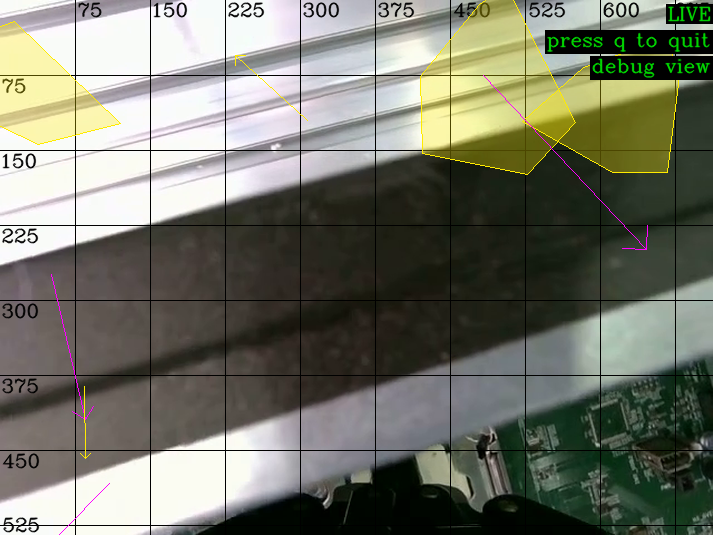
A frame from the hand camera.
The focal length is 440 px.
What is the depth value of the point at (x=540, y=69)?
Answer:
20.4 cm
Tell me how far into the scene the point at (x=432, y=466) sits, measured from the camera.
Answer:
17.1 cm
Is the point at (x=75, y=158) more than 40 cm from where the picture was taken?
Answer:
No
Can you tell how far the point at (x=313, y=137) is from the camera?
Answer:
19.4 cm
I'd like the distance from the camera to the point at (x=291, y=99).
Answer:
19.5 cm
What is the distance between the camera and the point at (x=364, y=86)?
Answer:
19.8 cm
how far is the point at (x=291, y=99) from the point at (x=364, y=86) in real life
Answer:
3.4 cm
